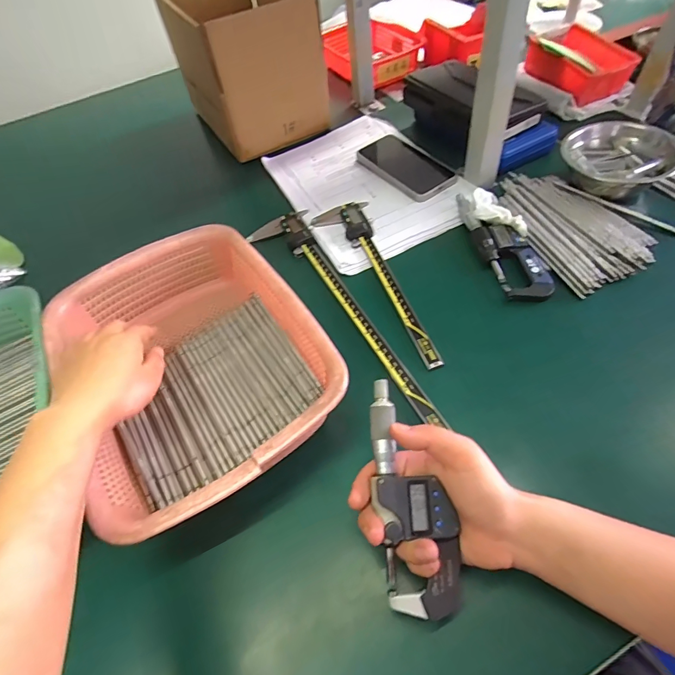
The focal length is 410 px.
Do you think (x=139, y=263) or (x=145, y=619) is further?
(x=139, y=263)

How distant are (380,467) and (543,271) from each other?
0.971ft

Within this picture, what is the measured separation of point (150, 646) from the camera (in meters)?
0.30

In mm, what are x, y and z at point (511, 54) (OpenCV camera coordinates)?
(176, -286, 413)

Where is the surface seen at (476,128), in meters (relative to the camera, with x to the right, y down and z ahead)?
(0.165, -0.248, 0.486)

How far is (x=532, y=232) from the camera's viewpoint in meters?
0.47

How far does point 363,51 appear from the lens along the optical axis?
0.65 metres

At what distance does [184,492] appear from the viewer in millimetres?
342

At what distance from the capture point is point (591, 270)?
1.433ft

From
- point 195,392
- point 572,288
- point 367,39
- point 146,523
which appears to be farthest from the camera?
point 367,39

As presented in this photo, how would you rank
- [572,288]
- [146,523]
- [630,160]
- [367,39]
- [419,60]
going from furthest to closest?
[419,60], [367,39], [630,160], [572,288], [146,523]

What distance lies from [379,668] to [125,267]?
1.436ft

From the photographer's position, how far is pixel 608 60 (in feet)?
1.98

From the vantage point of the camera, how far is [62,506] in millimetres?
234

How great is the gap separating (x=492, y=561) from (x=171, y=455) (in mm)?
271

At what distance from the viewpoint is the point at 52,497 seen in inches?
9.12

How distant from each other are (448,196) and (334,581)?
45.6cm

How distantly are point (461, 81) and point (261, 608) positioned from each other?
0.67 m

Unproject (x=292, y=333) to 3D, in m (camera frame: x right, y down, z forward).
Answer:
(-0.045, -0.004, 0.402)

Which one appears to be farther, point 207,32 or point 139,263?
point 207,32

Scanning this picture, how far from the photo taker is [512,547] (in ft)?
0.87

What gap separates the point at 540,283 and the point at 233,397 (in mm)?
340

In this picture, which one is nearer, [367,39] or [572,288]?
[572,288]
